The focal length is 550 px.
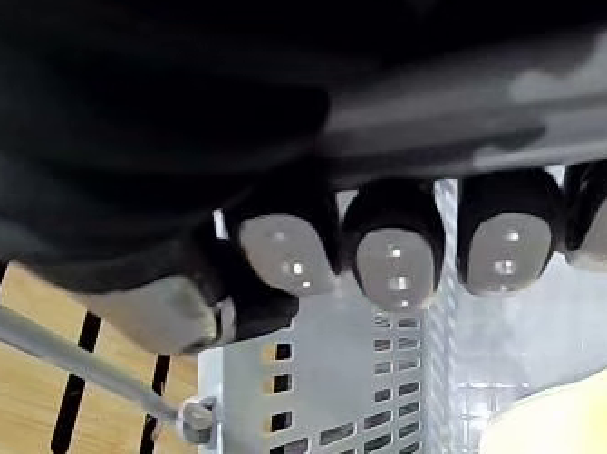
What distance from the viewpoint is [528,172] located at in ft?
0.24

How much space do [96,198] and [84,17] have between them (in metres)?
0.02

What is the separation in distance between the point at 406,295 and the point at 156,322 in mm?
41

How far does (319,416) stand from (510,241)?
0.20 metres

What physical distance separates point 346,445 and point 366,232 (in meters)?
0.22

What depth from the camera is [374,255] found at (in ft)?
0.26

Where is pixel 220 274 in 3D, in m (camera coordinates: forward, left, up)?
(0.091, 0.013, -0.008)

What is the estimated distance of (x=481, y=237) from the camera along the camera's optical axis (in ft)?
0.26

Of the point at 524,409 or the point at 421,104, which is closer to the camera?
the point at 421,104

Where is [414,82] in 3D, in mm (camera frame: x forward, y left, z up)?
(64, -13, 16)

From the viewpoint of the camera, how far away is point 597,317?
31.0 cm

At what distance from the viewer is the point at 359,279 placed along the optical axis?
8.6 centimetres

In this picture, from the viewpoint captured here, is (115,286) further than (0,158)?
Yes

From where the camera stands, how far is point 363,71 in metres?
0.07

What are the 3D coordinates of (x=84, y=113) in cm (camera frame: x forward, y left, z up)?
(5.5, 1.9, 1.0)

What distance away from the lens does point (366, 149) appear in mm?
70

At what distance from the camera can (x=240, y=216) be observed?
7.7 cm

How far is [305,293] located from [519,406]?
0.28 m

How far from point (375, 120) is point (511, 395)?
1.030 ft

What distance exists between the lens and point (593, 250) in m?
0.08

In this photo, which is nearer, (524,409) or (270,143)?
(270,143)

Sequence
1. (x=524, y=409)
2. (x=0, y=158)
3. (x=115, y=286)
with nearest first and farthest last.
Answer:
(x=0, y=158) → (x=115, y=286) → (x=524, y=409)

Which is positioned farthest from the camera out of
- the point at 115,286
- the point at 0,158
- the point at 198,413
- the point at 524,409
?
the point at 524,409
